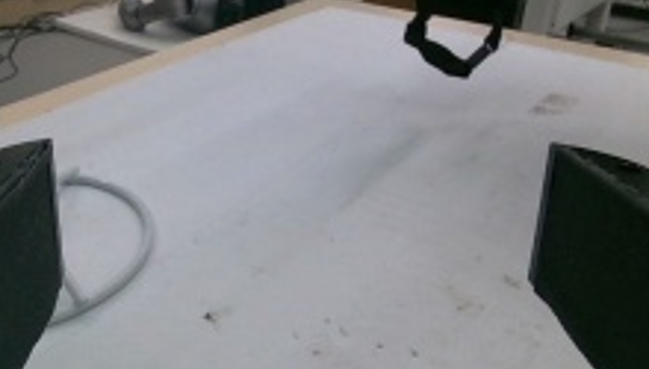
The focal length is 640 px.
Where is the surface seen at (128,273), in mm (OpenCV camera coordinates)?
(-95, 43, 302)

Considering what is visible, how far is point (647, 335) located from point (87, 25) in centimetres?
279.4

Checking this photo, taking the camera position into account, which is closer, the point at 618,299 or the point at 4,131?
the point at 618,299

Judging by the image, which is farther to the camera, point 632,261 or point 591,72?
point 591,72

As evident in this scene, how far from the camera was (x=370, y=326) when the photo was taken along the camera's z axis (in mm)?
291

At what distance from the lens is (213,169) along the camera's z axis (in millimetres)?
401

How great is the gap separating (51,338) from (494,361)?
0.186 m

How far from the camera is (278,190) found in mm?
383

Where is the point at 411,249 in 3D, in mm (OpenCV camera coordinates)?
(43, 33, 343)

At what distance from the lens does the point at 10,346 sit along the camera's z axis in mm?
76

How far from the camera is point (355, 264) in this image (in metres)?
0.328

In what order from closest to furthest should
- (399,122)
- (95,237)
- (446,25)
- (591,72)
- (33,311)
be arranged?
(33,311)
(95,237)
(399,122)
(591,72)
(446,25)

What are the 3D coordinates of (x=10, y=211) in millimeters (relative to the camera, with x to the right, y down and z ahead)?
(-40, 3, 76)

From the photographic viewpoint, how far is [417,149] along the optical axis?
0.444m

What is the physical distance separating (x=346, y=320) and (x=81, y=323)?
11.7 cm

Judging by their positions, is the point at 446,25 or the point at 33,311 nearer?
the point at 33,311

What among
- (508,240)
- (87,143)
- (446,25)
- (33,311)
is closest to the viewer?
(33,311)

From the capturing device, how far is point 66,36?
252.5 cm

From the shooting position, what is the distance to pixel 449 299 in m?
0.312

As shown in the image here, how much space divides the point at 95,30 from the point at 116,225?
7.895ft

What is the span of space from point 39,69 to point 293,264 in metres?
2.164

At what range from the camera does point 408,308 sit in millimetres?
304

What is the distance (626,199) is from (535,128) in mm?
417
